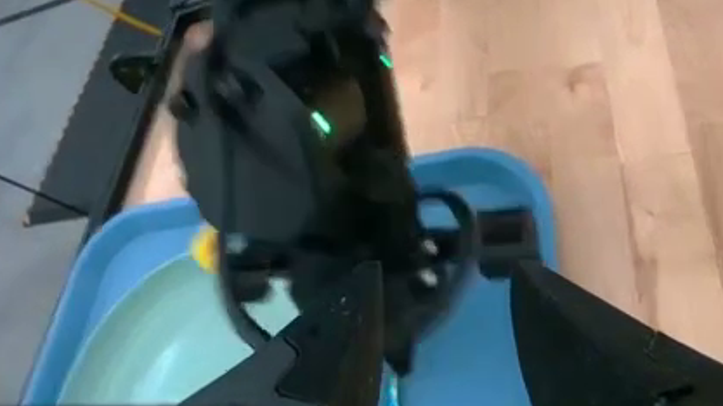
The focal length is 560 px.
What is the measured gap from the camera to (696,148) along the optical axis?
36.4 cm

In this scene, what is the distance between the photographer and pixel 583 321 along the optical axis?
0.074m

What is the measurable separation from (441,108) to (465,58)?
0.183ft

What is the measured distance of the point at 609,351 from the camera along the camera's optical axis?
66mm

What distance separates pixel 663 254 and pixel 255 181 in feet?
0.871

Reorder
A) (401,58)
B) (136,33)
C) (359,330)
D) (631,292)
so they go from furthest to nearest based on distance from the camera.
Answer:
(136,33) > (401,58) > (631,292) > (359,330)

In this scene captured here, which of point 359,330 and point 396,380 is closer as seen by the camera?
point 359,330

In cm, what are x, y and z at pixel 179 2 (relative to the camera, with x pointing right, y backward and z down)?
(-23.3, -72.8, -25.7)

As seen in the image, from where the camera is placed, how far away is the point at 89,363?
475 mm

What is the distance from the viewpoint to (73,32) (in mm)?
2872

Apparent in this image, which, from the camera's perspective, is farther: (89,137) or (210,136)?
(89,137)

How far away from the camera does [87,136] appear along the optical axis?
2.302 meters

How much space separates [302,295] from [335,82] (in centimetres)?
9.9

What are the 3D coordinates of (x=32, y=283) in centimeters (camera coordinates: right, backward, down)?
(-117.4, -208.0, 28.7)

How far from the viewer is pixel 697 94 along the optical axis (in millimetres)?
380

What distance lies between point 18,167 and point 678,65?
8.749ft

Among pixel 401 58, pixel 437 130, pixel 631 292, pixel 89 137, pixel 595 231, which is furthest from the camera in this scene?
pixel 89 137

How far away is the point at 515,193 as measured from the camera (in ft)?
1.307

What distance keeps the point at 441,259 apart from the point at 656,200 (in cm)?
17.2

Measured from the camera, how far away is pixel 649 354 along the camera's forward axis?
6.5cm

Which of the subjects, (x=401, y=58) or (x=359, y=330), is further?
(x=401, y=58)

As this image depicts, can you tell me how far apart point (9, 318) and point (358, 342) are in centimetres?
235.8

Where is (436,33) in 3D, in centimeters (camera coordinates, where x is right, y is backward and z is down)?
(7.1, -52.7, -16.1)
